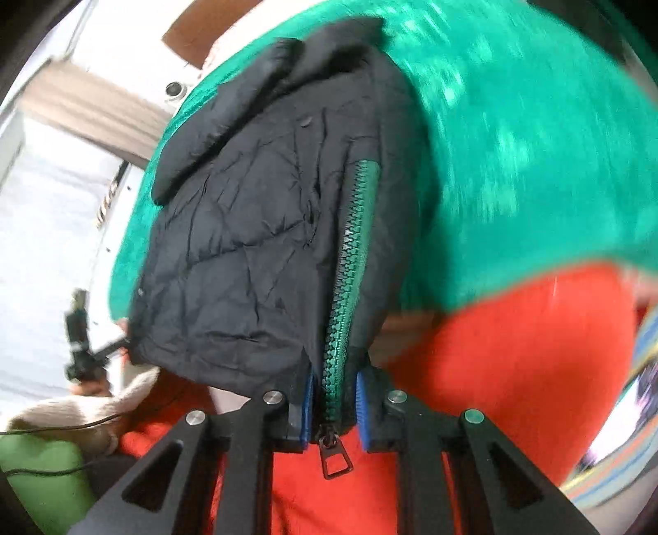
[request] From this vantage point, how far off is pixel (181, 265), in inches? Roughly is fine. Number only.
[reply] 10
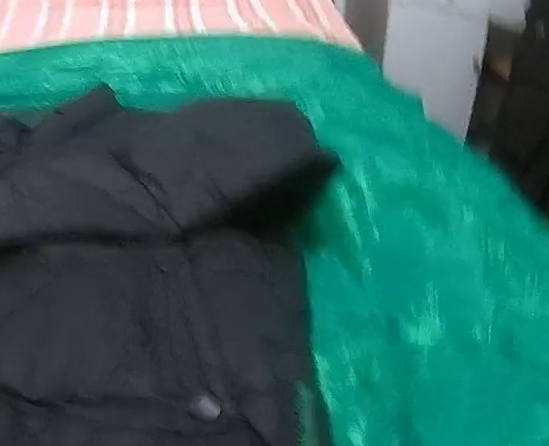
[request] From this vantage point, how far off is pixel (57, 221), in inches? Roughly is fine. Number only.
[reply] 13
